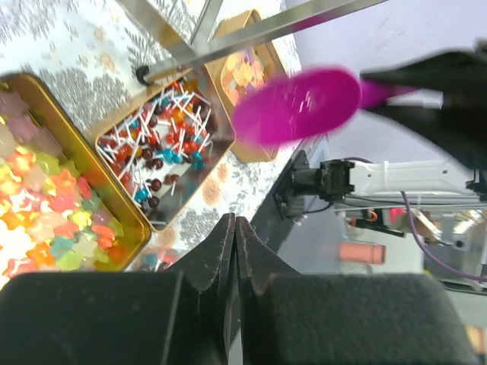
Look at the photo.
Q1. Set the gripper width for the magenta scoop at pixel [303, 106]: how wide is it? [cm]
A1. 5 centimeters

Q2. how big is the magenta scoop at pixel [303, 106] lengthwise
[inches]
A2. 5 inches

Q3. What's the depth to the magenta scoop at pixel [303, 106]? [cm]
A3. 23 centimeters

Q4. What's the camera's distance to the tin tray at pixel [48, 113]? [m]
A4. 0.23 meters

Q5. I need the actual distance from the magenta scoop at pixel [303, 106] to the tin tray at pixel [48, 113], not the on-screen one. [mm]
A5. 201 millimeters

